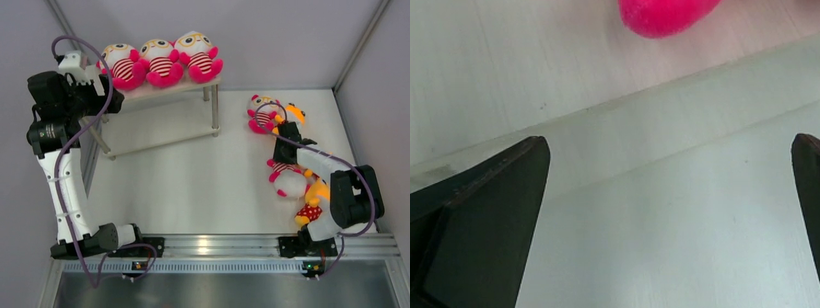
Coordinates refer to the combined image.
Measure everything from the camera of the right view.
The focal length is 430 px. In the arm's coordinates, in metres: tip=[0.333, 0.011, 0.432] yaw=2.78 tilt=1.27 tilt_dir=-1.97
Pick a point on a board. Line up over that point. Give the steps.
Board: pixel (431, 26)
Where the gripper would land: (636, 236)
Error right in the picture ≈ -0.121 m
Error up in the picture ≈ 0.079 m
Picture right, in the arm's axes = (cos(yaw), sin(yaw)) = (cos(2.78), sin(2.78)) = (-0.935, 0.354)
Picture up, in the arm's axes = (-sin(yaw), cos(yaw)) = (-0.354, -0.935)
Move = error right × picture right + error up × picture up = -0.121 × (-0.935, 0.354) + 0.079 × (-0.354, -0.935) = (0.085, -0.117) m
New position = tip + move = (0.333, 0.011) + (0.085, -0.117) = (0.418, -0.106) m
Length of the move = √(0.085² + (-0.117)²) = 0.145 m
Lined up to begin with (within 0.02 m)? 0.145 ≥ 0.02, so no
